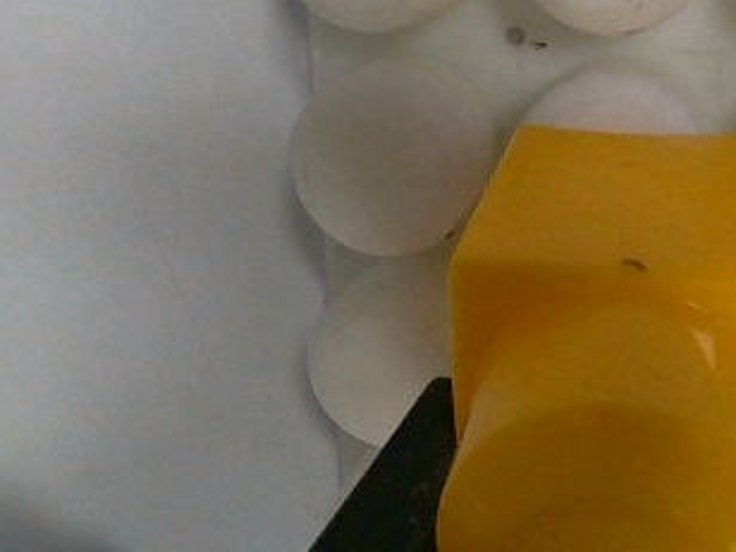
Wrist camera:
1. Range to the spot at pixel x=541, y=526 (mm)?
67 mm.
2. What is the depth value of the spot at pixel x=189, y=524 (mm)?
197 mm.
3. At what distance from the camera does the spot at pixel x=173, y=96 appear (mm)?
165 mm.
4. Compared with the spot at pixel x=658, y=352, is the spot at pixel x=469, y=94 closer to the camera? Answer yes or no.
No.
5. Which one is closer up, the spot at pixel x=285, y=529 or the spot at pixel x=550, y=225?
The spot at pixel x=550, y=225.
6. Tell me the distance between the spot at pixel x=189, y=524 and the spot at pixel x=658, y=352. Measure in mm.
144 mm.
